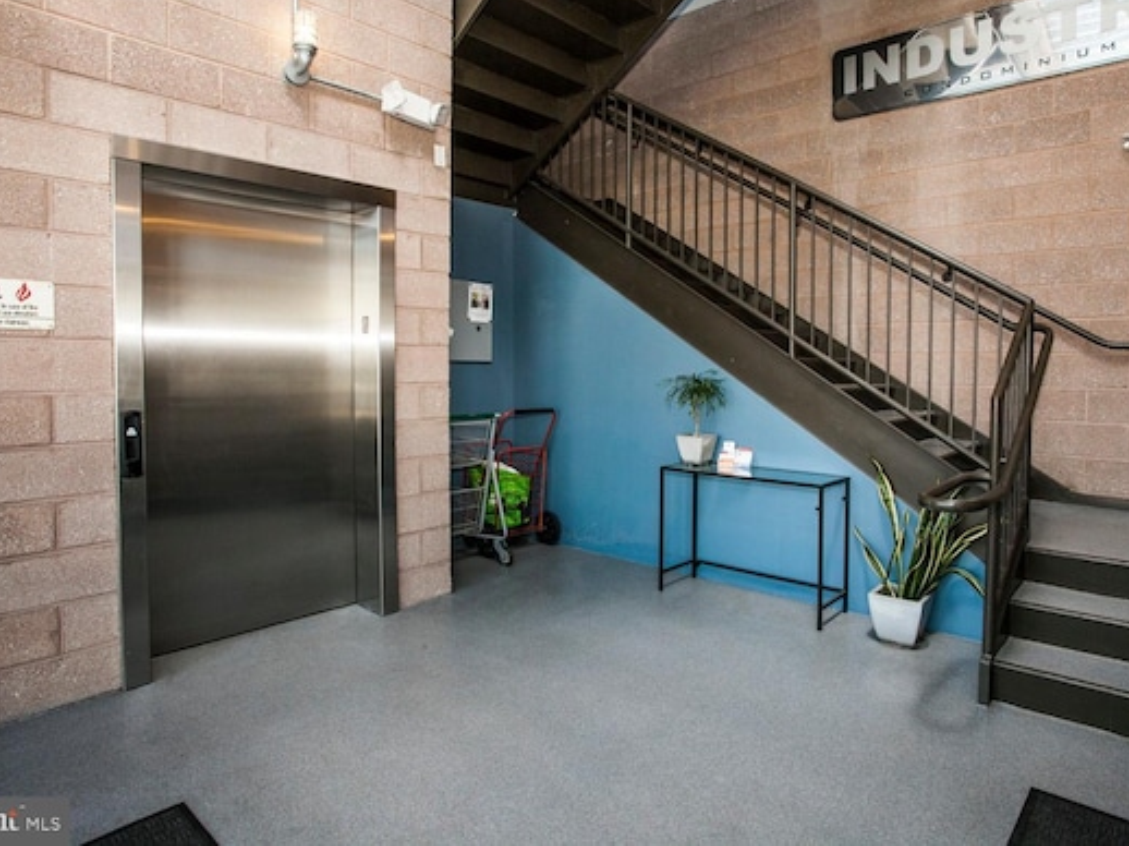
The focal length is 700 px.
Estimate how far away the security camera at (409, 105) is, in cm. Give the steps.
Endpoints: (380, 91), (446, 124)
Real size ≈ 37.8 cm
Size in pixels = √((446 − 380)² + (124 − 91)²) = 74 px
Distance = focal length × real size ÷ size in pixels = 700 × 37.8 ÷ 74 = 357.6 cm
